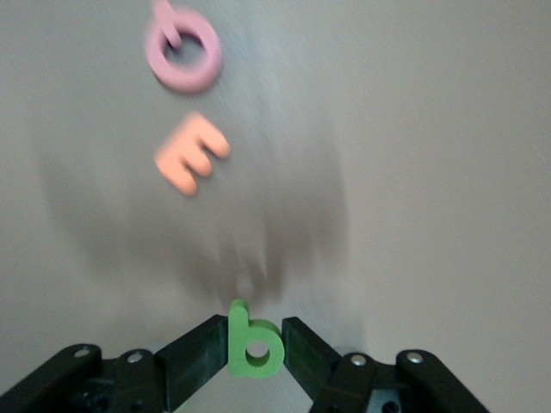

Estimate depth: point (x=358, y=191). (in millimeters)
164
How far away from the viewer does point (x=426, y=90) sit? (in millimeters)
160
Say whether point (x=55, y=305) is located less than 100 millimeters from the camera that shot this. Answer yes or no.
no
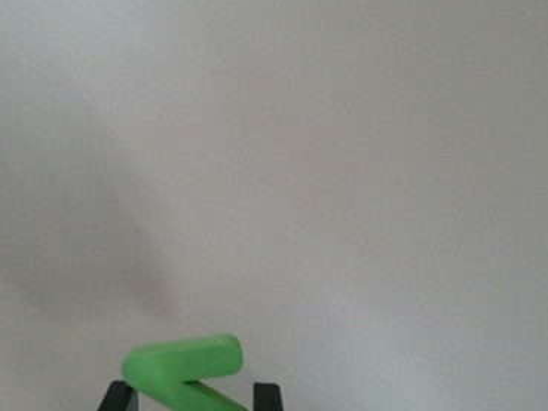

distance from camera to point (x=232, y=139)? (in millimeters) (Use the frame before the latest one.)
156
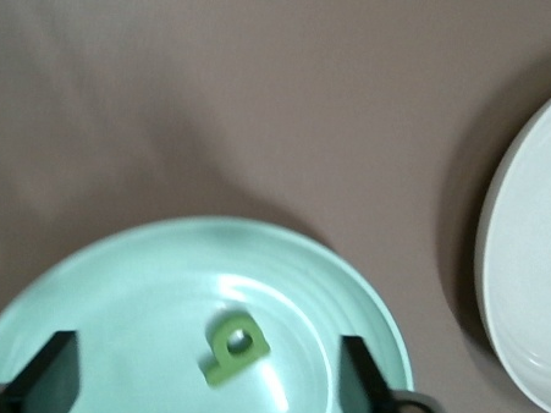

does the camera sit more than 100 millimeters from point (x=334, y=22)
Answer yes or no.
yes
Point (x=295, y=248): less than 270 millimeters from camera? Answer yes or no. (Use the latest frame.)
yes
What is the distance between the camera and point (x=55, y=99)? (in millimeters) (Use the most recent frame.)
186
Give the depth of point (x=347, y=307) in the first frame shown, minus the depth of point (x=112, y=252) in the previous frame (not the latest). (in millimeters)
-31
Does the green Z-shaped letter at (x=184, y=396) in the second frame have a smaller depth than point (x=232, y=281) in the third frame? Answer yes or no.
yes
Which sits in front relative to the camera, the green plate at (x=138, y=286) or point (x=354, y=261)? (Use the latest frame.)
green plate at (x=138, y=286)
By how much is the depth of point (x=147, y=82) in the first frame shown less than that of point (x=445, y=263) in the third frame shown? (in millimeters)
109
